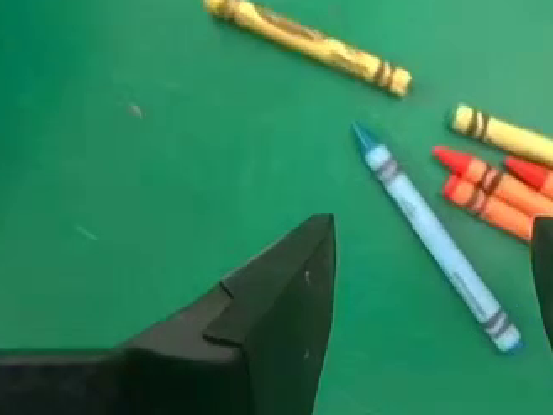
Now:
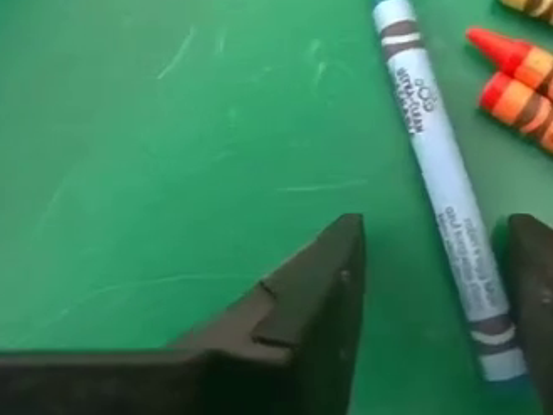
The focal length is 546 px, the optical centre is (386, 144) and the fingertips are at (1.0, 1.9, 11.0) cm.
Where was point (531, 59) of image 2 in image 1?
[472, 165]
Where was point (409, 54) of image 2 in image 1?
[397, 182]
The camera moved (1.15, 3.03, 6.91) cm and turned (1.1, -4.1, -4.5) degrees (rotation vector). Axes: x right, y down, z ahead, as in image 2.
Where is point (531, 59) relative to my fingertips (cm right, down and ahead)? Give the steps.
Same point in image 1: (472, 165)
Lens distortion: small
Corrected for the turn = (472, 165) rotated by (-1.1, 4.1, 4.5) degrees = (510, 184)
Shift in y = 184 - 59 = 125 px
Pixels from centre = 184 - 144 = 40 px
Depth = (focal length × move down - pixels from centre × move ahead) / shift = (546 × 3.03 - 40 × 6.91) / 125 = (1654.38 - 276.4) / 125 = 1377.98 / 125 = 11.0 cm
Right of the camera = (x - centre x) × depth / focal length = (531 - 386) × 11.0 / 546 = 2.9 cm
Down from the camera = (y - centre y) × depth / focal length = (59 - 144) × 11.0 / 546 = -1.7 cm
Offset = (right, down, depth) - fingertips = (2.9, -1.7, 11.0) - (1.0, 1.9, 11.0) = (1.9, -3.6, 0.0) cm
Between the fingers? no
